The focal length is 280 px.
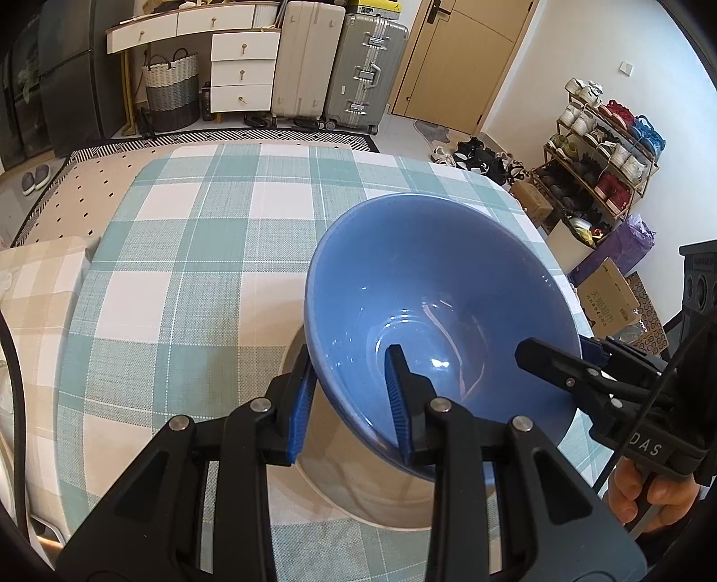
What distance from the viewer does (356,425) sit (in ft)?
0.318

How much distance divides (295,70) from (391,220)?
1.847m

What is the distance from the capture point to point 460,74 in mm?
2043

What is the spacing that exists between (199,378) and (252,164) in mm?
379

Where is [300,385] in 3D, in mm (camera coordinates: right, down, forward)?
(-19, 39, 95)

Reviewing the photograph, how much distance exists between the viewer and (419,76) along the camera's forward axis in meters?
2.047

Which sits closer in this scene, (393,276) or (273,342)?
(393,276)

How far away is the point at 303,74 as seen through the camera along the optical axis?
1431 millimetres

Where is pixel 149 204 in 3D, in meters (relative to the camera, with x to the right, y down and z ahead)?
(-0.326, -0.122, 0.339)

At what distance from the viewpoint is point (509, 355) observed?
0.190 metres

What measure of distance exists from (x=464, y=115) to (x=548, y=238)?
1854 millimetres

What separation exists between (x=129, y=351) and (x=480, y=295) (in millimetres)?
358

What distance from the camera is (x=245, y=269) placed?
0.320 metres

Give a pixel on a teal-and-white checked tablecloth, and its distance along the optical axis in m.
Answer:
(188, 250), 0.313 m

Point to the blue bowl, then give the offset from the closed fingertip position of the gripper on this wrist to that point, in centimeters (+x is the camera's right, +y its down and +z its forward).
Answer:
(443, 308), offset (7.6, -1.2, 9.1)

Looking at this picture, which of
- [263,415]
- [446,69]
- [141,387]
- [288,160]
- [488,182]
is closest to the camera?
[263,415]

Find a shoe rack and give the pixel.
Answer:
(604,151)

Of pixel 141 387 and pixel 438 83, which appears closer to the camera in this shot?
pixel 141 387

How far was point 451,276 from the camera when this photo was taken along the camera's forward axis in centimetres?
22.1

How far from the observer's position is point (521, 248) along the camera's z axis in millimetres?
202
